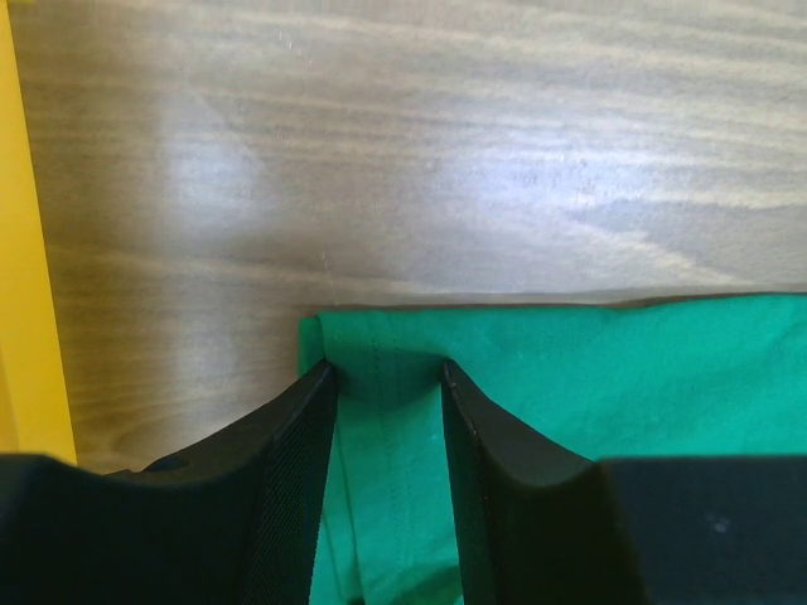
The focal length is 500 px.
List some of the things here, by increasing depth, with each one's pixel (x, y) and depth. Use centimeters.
yellow plastic object: [34, 415]; 11.4 cm
green cloth: [715, 376]; 18.4 cm

